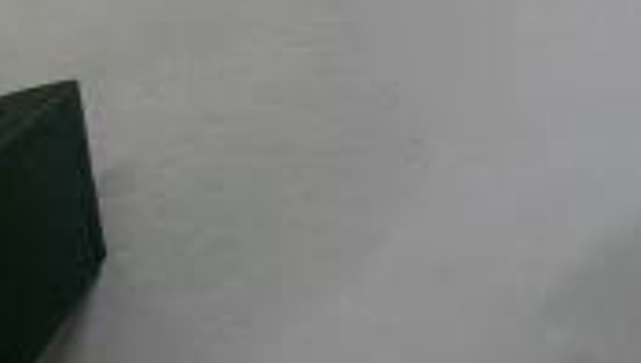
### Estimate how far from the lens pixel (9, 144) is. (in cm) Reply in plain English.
Roughly 7.7 centimeters from the viewpoint.

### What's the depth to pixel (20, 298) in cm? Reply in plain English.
Maybe 7.9 centimeters.

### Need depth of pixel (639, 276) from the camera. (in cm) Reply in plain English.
Approximately 9.5 centimeters.

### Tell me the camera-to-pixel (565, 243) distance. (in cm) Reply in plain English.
It's about 9.7 centimeters away.

